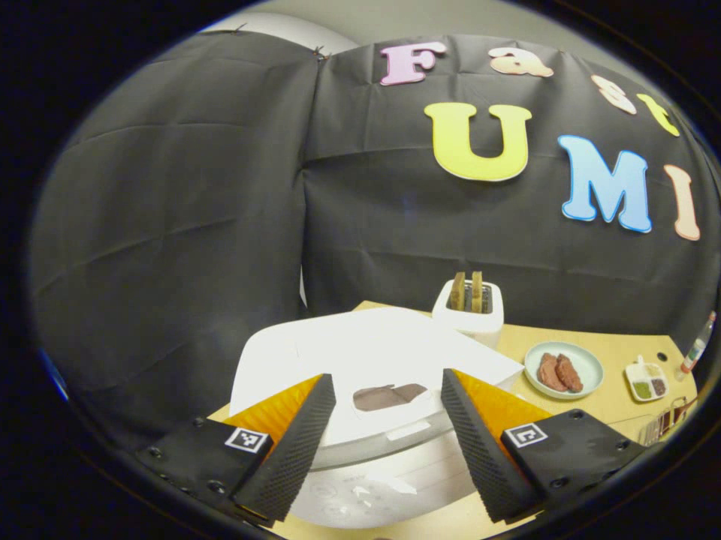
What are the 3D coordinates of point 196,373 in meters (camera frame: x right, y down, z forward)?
(-0.618, 0.423, 0.655)

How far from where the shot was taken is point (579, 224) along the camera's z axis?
0.475 m

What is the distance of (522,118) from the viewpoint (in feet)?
1.584

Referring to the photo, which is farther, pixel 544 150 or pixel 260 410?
pixel 544 150

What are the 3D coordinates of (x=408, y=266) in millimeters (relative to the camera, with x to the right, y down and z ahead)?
(162, -13, 792)

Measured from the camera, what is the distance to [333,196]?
0.888m

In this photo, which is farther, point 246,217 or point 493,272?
point 246,217

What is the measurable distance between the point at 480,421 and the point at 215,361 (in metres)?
0.938

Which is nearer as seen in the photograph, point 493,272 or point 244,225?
point 493,272

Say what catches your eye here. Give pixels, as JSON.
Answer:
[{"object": "white rice cooker", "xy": [366, 360]}]

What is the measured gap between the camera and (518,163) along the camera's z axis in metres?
0.540

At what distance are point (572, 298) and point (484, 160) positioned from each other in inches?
22.42

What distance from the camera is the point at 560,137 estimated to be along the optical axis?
0.431m

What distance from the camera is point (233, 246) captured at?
0.757 meters

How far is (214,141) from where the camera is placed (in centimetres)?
59.1

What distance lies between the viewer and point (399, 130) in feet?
2.319

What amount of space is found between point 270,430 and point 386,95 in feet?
3.479

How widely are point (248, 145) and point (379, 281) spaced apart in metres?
0.765
